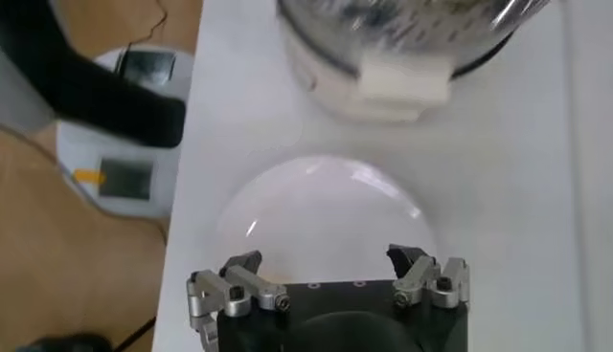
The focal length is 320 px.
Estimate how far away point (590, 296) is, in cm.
44.7
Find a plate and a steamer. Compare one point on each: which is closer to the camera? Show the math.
Plate: pixel (326, 215), depth ~ 45.2 cm
Steamer: pixel (402, 39), depth ~ 26.9 cm
Depths: 26.9 < 45.2
Answer: steamer
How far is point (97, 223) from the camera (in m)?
1.153
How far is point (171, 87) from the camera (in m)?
1.054
